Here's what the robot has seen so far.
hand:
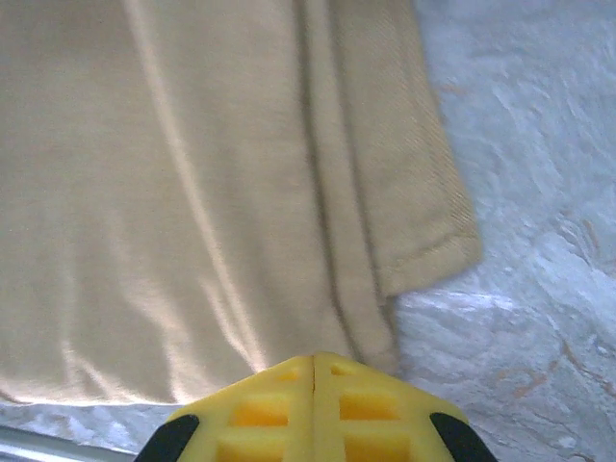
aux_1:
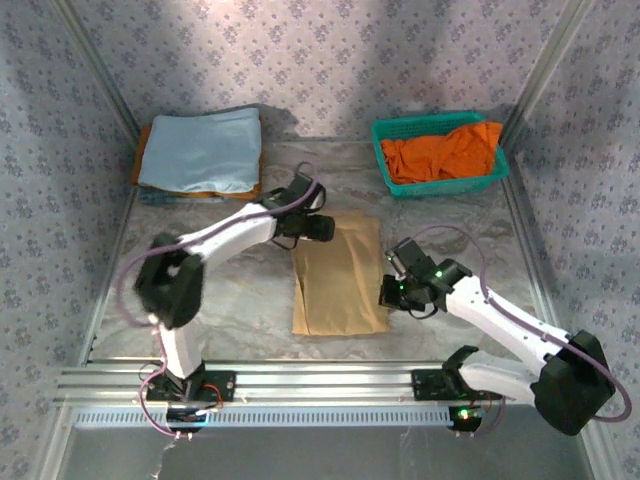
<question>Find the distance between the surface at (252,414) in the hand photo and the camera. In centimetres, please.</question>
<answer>7.3 centimeters</answer>
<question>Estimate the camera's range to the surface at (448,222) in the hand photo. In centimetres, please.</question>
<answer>14.1 centimeters</answer>
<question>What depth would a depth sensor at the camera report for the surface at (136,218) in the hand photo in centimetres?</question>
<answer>16.3 centimeters</answer>
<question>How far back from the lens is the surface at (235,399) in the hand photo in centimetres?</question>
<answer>7.1 centimeters</answer>
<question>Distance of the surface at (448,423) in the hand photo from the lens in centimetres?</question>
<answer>6.0 centimeters</answer>
